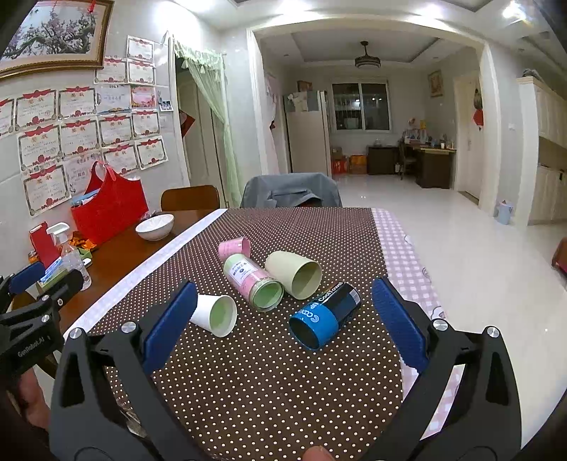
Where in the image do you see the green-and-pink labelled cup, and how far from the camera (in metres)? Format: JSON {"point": [253, 282], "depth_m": 0.37}
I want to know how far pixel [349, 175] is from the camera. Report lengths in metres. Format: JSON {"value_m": 4.45}
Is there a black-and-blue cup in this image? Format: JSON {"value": true}
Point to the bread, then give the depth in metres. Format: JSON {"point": null, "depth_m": null}
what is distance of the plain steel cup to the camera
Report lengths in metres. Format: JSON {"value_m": null}
